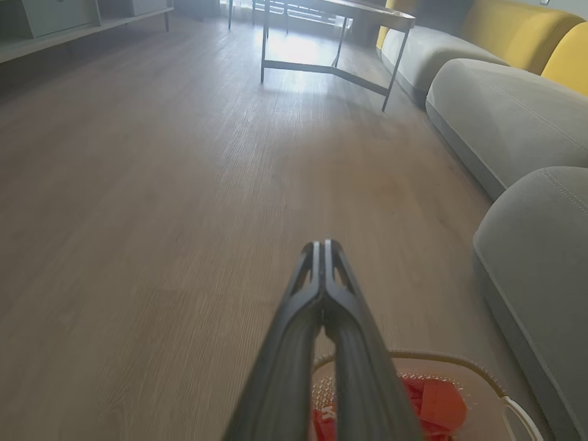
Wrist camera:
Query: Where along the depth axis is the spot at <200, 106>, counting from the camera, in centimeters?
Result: 130.5
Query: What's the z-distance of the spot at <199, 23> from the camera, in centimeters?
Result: 253.5
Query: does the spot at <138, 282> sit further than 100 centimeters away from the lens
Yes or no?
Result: No
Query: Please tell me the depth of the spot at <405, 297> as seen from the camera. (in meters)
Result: 0.664
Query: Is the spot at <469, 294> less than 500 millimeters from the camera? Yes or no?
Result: No
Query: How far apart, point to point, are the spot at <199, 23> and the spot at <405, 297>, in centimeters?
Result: 282.1
